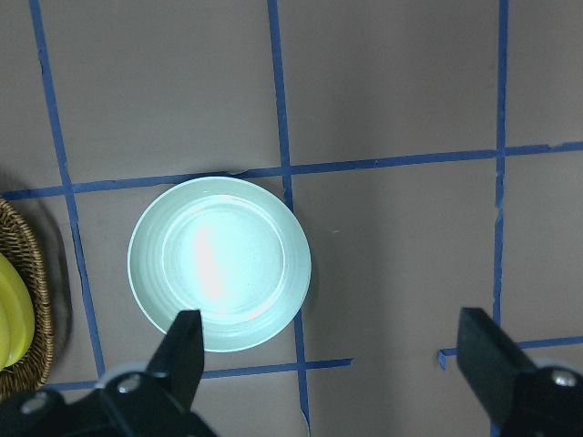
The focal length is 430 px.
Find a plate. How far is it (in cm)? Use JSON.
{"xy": [219, 249], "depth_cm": 48.0}
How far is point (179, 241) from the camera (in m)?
0.475
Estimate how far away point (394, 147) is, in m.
0.469
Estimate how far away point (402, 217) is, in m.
0.485
